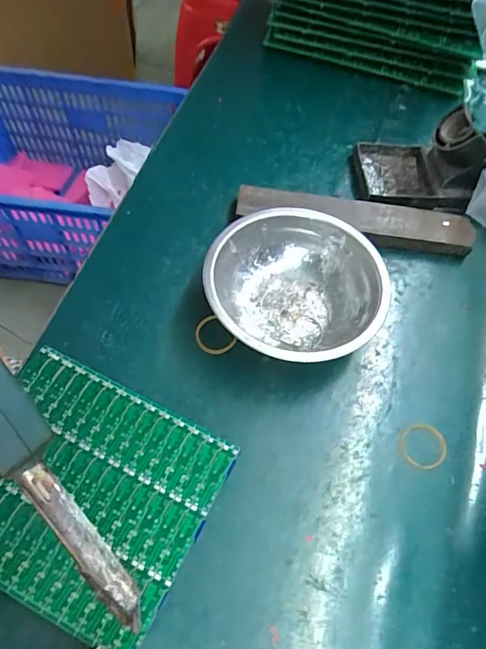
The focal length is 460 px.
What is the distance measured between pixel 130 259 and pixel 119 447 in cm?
15.4

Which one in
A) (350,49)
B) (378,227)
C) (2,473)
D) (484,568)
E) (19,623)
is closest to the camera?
(2,473)

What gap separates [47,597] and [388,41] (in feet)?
1.85

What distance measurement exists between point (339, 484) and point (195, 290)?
0.569ft

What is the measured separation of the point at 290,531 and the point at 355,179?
0.31 meters

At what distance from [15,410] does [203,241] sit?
225 millimetres

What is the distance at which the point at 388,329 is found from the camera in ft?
1.17

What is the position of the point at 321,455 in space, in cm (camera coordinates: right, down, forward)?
(5.2, 8.7, 30.7)

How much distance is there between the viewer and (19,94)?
42.97 inches

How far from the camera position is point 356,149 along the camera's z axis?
1.439 feet

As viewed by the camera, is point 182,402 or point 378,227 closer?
point 182,402

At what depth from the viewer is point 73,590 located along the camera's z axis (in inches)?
9.84

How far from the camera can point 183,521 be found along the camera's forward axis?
27.0 centimetres

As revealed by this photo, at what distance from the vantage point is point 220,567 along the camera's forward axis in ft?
0.90

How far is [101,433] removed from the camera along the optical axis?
0.954 ft

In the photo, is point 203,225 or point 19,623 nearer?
point 19,623

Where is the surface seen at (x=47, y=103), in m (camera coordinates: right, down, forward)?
(-0.466, -0.526, 1.101)

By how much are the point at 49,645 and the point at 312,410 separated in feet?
0.67

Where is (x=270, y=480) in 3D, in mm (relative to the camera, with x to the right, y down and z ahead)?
(18, 101, 299)

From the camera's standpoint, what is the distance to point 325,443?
311 mm

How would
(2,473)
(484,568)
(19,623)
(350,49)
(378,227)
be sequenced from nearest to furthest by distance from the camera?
(2,473), (19,623), (484,568), (378,227), (350,49)

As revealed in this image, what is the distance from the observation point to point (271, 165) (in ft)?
1.42
